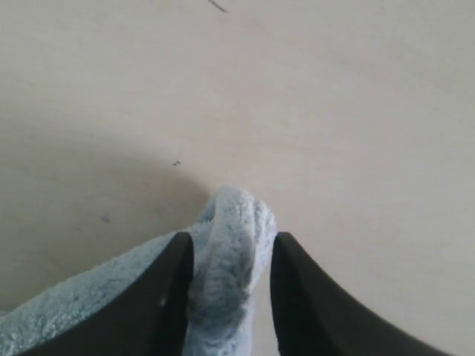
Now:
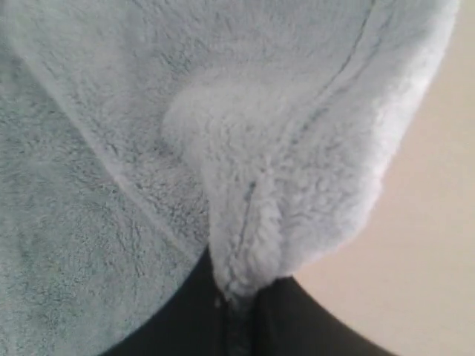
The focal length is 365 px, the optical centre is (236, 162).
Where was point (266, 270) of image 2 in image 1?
moved
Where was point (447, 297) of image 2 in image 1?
[464, 247]
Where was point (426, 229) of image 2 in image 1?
[445, 192]
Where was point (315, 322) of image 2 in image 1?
on the gripper
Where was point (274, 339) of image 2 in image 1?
on the gripper
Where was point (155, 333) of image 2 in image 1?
on the gripper
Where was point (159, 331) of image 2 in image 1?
on the gripper
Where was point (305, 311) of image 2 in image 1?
on the gripper
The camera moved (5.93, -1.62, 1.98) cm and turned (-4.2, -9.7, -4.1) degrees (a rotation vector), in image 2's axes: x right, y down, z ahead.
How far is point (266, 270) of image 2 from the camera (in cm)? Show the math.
In image 1: it moved, so can't triangulate
Depth ≈ 9.1 cm
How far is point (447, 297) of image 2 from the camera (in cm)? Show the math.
In image 1: (464, 247)
Lens distortion: small
With the camera's turn undone = (464, 247) rotated by (4.2, 9.7, 4.1) degrees = (549, 249)
Disparity in x = 549 − 447 = 102 px
Pixels from centre = 549 − 236 = 313 px
Depth = (focal length × move right − pixels from centre × move ahead) / disparity = (365 × 5.93 − 313 × 1.98) / 102 = (2164.45 − 619.74) / 102 = 1544.71 / 102 = 15.1 cm
